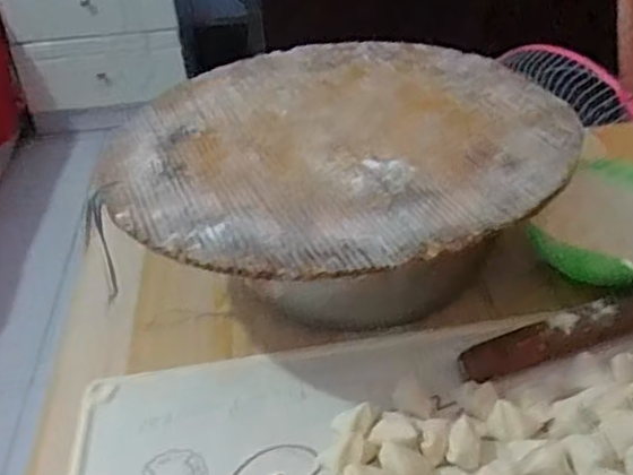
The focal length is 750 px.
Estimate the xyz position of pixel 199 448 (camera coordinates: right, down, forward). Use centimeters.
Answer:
(-8.0, 14.3, 51.1)

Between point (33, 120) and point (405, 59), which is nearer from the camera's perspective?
point (405, 59)

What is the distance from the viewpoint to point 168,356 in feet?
1.95

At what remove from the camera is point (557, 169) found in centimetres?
51.6

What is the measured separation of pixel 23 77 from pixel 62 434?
1706mm

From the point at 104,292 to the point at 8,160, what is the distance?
1.51 metres

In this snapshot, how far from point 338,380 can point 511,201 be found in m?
0.18

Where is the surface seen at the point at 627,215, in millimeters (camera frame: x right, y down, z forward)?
(263, -19, 627)

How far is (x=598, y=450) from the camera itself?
46.3cm

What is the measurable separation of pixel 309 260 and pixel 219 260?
56mm

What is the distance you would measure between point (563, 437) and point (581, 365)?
6.0 cm

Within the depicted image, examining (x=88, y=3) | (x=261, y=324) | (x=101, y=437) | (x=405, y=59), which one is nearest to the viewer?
(x=101, y=437)

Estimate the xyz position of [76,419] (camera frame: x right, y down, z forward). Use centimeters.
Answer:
(-17.3, 13.1, 54.4)

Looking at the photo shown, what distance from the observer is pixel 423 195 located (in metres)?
0.50

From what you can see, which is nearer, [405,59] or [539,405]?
[539,405]

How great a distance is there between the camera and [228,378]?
1.840 feet

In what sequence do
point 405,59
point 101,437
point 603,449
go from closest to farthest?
point 603,449
point 101,437
point 405,59

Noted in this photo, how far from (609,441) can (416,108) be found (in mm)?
294

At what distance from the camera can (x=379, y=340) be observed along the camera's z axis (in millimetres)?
566

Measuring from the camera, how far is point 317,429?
0.51 metres

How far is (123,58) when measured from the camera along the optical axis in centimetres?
203.7

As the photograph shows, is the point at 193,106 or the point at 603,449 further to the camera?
the point at 193,106

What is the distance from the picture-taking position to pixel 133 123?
648 mm
